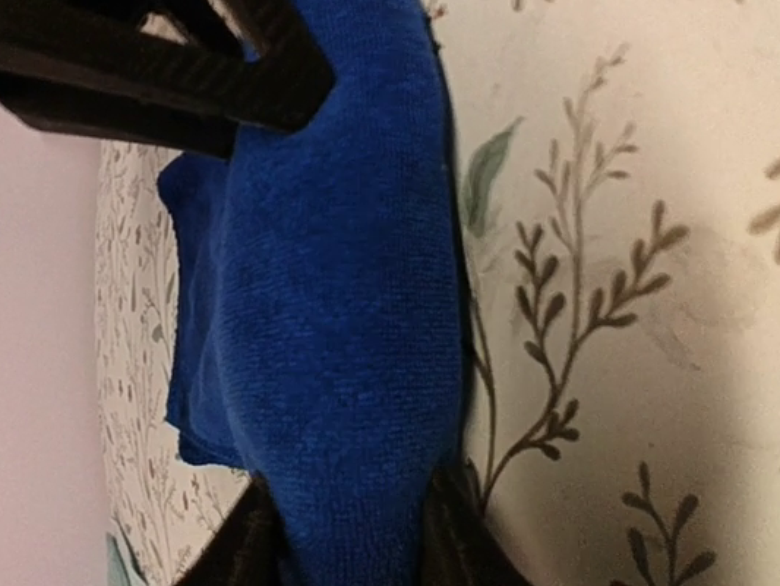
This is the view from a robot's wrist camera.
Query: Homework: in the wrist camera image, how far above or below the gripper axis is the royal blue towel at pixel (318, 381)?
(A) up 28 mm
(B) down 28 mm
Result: A
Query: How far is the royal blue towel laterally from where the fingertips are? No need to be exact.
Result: Left 6 mm
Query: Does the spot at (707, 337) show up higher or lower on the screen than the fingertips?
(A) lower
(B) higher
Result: B
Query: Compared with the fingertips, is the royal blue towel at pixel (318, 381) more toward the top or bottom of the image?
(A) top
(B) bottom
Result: A
